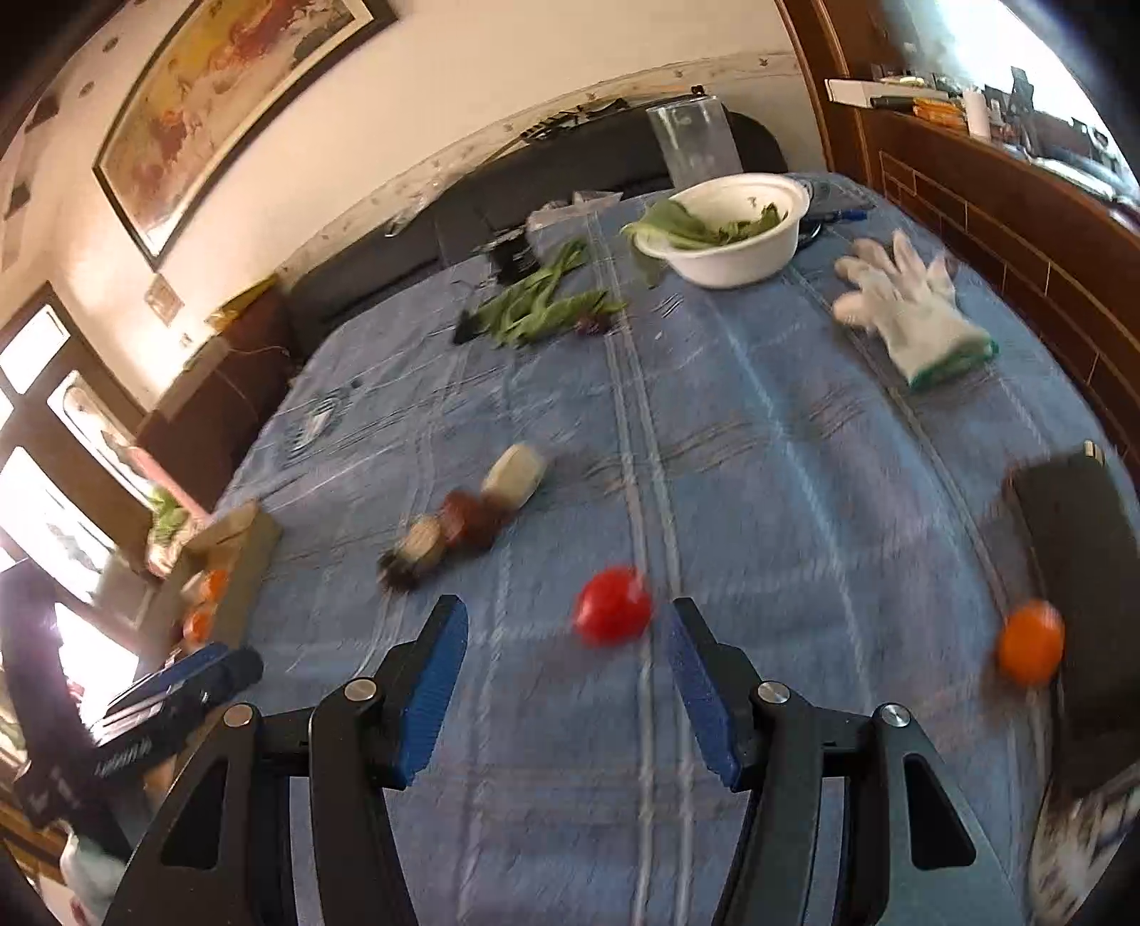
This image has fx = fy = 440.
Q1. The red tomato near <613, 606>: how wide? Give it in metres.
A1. about 0.030 metres

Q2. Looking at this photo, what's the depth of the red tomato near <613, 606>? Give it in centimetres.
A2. about 16.3 centimetres

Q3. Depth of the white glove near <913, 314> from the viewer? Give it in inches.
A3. about 7.2 inches

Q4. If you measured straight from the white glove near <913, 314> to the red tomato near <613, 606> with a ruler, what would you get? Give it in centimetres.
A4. about 24.2 centimetres

